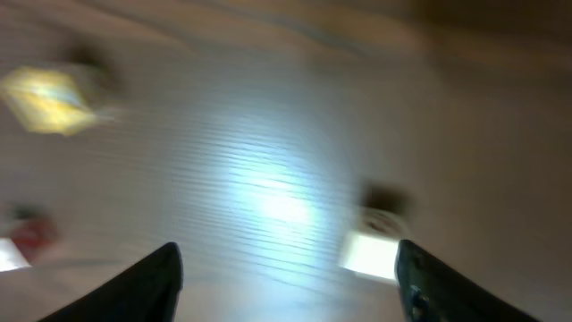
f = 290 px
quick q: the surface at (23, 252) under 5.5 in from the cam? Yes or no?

no

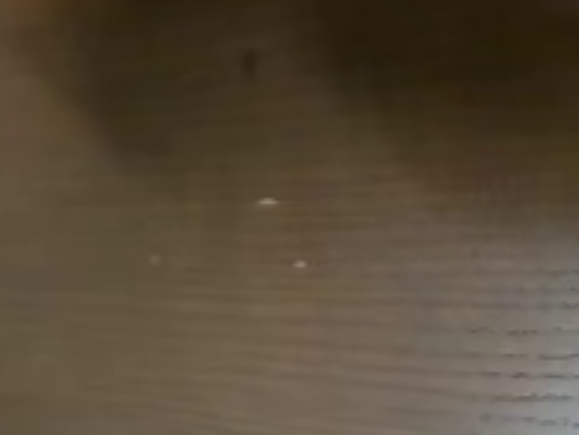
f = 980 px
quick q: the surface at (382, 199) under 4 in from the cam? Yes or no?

no

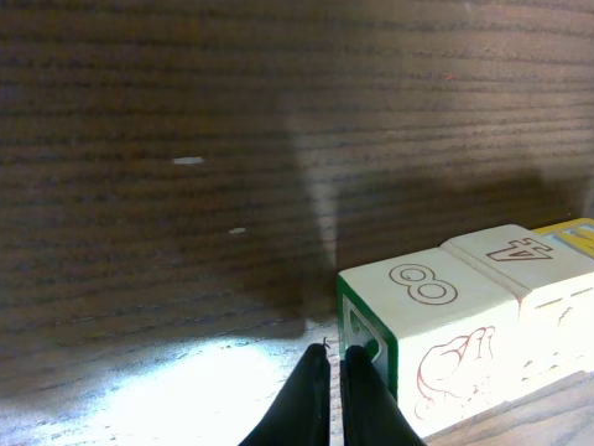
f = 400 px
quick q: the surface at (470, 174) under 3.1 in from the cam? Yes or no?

no

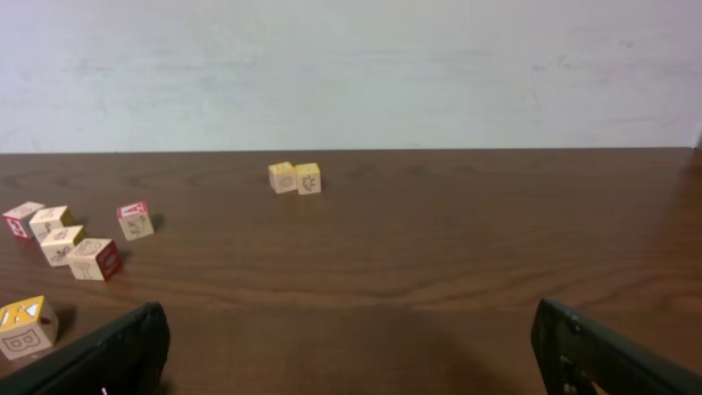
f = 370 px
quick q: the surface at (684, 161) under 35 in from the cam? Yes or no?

yes

